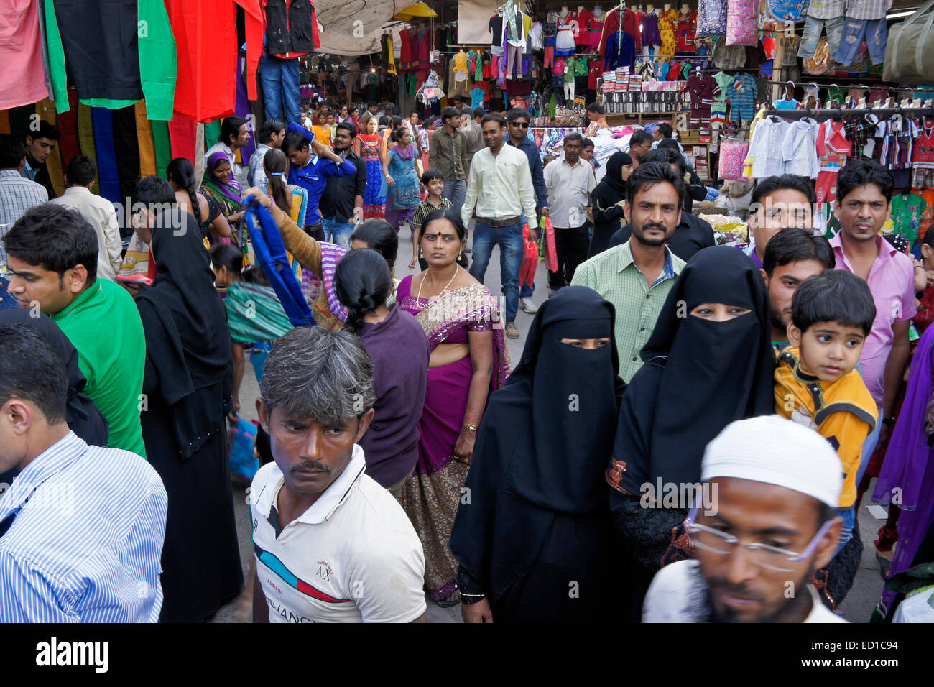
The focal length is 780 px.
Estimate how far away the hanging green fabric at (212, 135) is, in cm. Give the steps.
Endpoints: (204, 123), (206, 152)
True span ≈ 24.6 cm
Span in pixels = sqrt((206 - 204)^2 + (152 - 123)^2) = 29 px
Distance from the camera = focal length * true span / span in pixels = 780 * 24.6 / 29 = 661.7 cm
